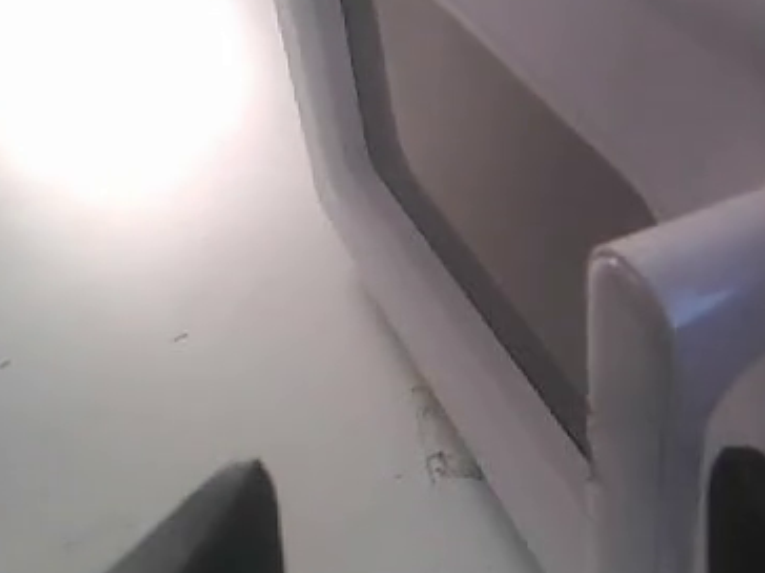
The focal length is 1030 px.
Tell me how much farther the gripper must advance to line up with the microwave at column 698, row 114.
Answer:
Something like 1.9 inches.
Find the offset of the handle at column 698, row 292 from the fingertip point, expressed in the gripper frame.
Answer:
You'd move 1.1 inches right, 1.0 inches up and 0.5 inches forward.
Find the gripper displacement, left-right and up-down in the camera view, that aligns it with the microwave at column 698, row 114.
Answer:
Move 1.3 inches right and 1.5 inches up to align with the microwave at column 698, row 114.
